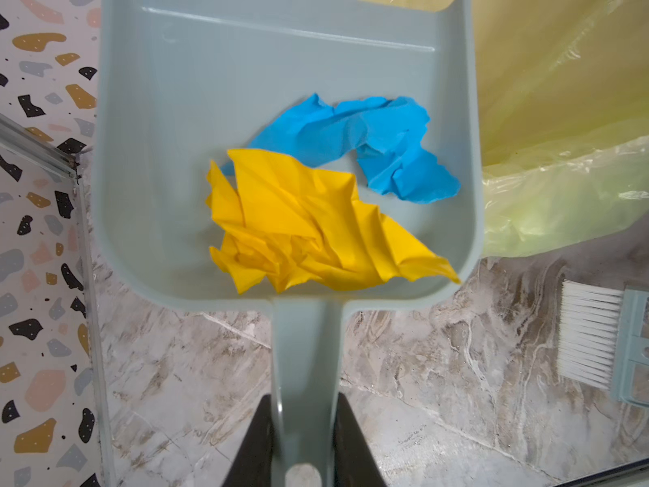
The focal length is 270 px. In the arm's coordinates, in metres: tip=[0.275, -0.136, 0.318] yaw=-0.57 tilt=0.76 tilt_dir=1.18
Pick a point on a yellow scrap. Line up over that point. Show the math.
Yellow scrap: pixel (295, 223)
Going straight down, the gripper lands at: (297, 415)
Gap right in the picture ≈ 0.000 m
Gap up in the picture ≈ 0.065 m
Picture right, in the arm's axes = (cos(yaw), sin(yaw)) = (cos(-0.57), sin(-0.57)) = (0.842, -0.540)
Picture up, in the arm's axes = (-sin(yaw), cos(yaw)) = (0.540, 0.842)
Move = gap right · picture right + gap up · picture up = 0.000 · (0.842, -0.540) + 0.065 · (0.540, 0.842) = (0.035, 0.055) m
Target = tip + move = (0.275, -0.136) + (0.035, 0.055) = (0.310, -0.081) m
Length of the move = √(0.035² + 0.055²) = 0.065 m
Lined up before moving (within 0.02 m)? 0.065 ≥ 0.02, so no
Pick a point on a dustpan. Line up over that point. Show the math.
Dustpan: pixel (295, 84)
Going straight down, the gripper lands at: (297, 415)
Gap right in the picture ≈ 0.002 m
Gap up in the picture ≈ 0.119 m
Picture right, in the arm's axes = (cos(yaw), sin(yaw)) = (cos(-0.57), sin(-0.57)) = (0.842, -0.540)
Picture up, in the arm's axes = (-sin(yaw), cos(yaw)) = (0.540, 0.842)
Move = gap right · picture right + gap up · picture up = 0.002 · (0.842, -0.540) + 0.119 · (0.540, 0.842) = (0.066, 0.099) m
Target = tip + move = (0.275, -0.136) + (0.066, 0.099) = (0.341, -0.037) m
Length of the move = √(0.066² + 0.099²) = 0.119 m
Lined up before moving (within 0.02 m)? 0.119 ≥ 0.02, so no
